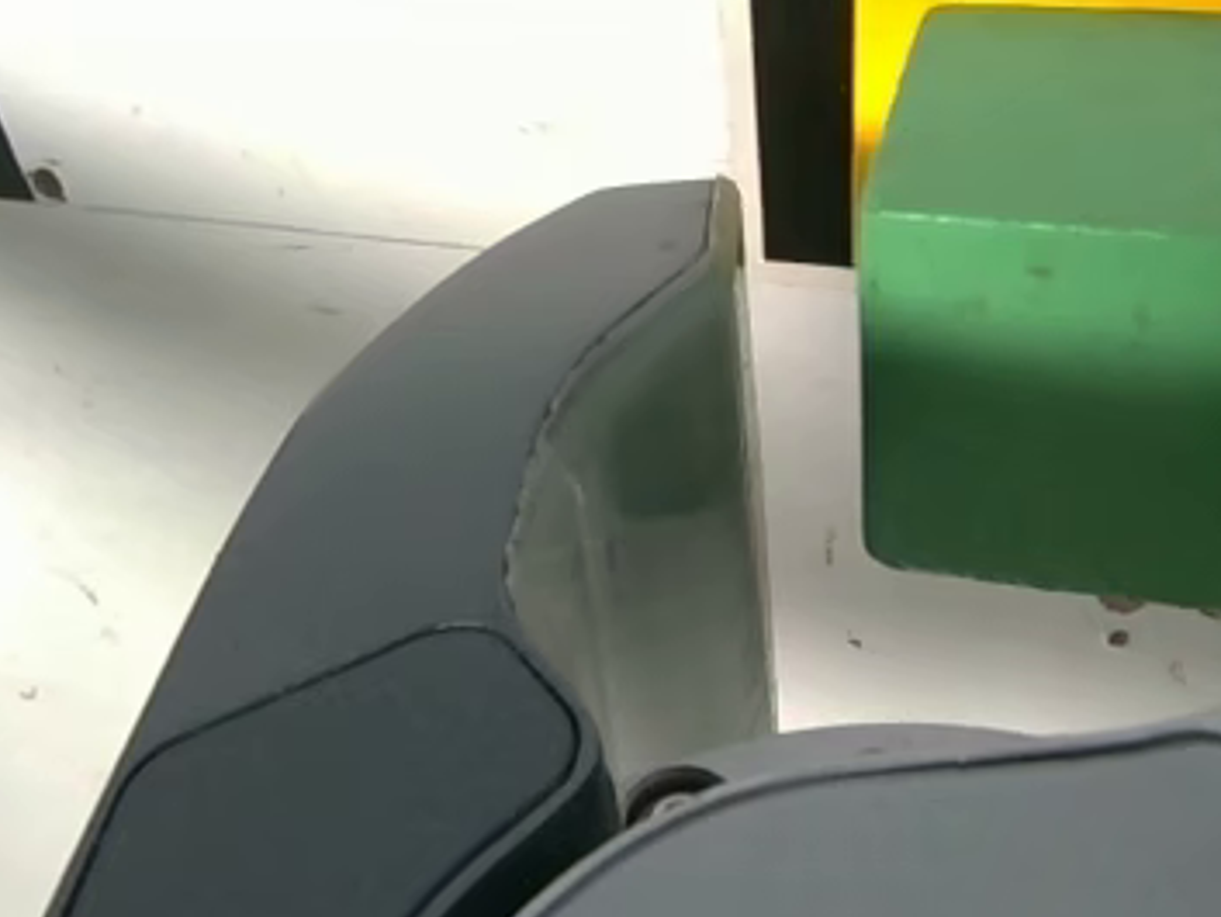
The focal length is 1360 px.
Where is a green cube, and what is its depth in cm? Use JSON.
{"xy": [1125, 212], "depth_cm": 10.1}
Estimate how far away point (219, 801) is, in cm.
6.9
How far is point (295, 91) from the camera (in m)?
0.265
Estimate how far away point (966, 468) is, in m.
0.114
